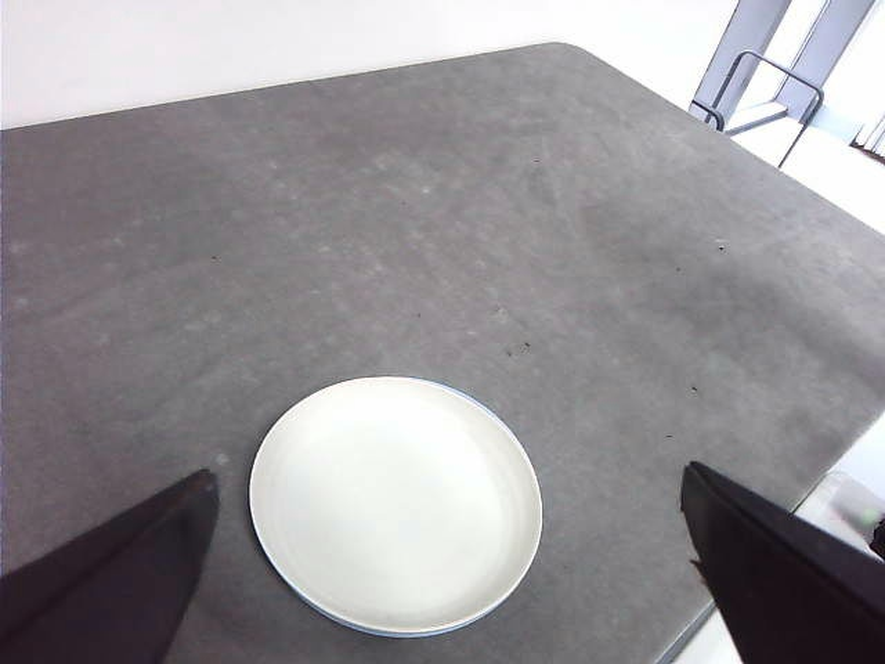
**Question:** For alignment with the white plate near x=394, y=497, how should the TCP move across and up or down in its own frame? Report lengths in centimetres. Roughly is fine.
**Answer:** 4 cm left / 21 cm down

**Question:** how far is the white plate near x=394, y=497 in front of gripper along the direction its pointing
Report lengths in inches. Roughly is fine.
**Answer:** 11 in

